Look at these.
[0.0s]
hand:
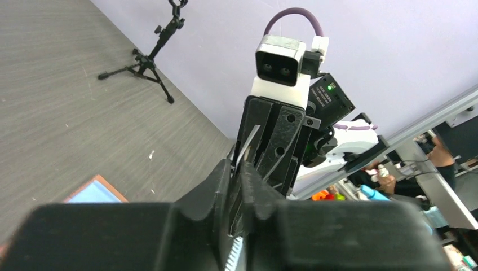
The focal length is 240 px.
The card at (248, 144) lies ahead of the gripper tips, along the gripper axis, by 2.2 inches.
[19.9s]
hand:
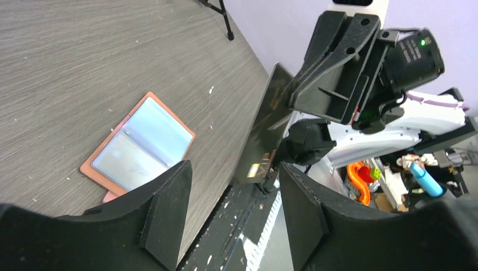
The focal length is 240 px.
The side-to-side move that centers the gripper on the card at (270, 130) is 1.0 inches right.
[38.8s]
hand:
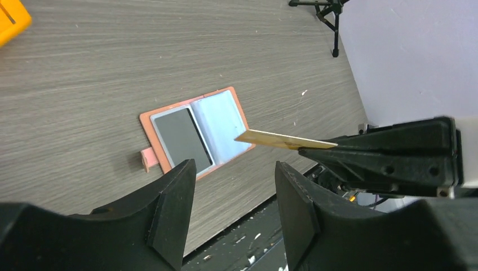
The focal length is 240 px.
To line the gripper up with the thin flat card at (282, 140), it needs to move 1.8 inches right.
